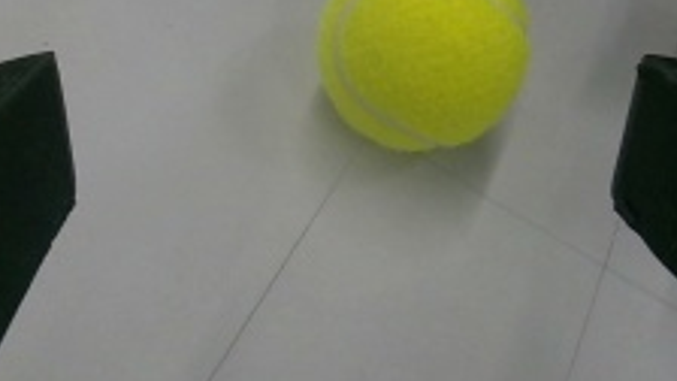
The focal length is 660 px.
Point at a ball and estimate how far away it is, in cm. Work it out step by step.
Pixel: (424, 43)
Edges: (318, 43), (527, 43)
Apparent span = 527 - 318 = 209 px
Physical span ≈ 6.2 cm
Distance from the camera = focal length · physical span / apparent span = 660 · 6.2 / 209 = 19.6 cm
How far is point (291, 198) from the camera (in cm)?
21.6
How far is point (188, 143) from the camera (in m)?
0.219
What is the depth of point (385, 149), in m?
0.232
